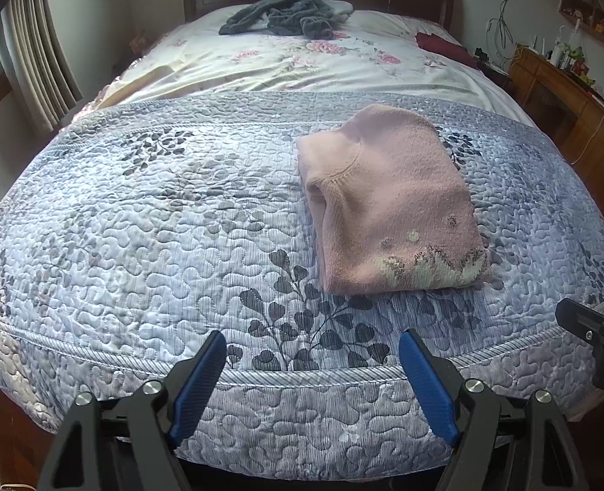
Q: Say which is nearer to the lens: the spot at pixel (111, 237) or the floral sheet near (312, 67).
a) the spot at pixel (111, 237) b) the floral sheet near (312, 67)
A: a
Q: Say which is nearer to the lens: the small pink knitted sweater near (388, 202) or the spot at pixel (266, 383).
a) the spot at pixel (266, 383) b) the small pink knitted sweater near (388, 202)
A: a
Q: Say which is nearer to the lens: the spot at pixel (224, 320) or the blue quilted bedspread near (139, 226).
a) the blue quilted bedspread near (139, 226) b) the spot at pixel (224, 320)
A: b
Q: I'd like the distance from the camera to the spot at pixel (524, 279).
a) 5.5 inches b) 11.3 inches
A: b
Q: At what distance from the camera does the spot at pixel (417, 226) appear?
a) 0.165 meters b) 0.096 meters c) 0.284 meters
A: c
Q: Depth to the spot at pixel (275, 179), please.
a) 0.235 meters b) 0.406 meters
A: b
